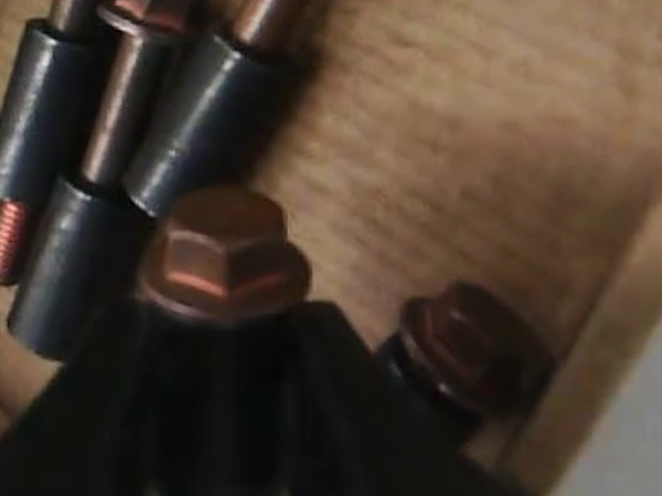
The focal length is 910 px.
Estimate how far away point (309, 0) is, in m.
0.15
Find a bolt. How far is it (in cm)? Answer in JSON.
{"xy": [224, 263], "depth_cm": 10.4}
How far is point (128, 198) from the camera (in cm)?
17.1
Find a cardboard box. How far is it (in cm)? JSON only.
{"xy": [563, 44], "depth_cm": 13.7}
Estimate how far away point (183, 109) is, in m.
0.15
